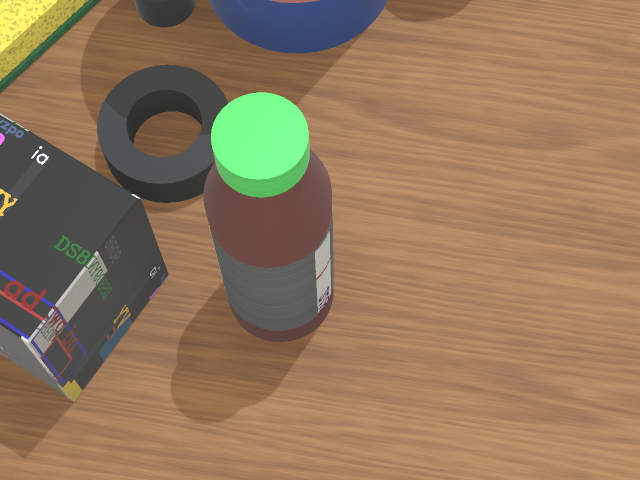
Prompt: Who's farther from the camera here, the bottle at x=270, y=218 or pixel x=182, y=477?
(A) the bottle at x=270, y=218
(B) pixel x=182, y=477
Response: B

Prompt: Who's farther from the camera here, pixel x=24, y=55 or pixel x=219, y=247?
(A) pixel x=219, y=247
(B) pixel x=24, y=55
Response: B

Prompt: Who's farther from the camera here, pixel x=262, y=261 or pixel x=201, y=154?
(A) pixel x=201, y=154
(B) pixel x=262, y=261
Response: A

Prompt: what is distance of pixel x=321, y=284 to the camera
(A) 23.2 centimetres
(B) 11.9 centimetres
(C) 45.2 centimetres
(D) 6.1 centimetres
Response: C

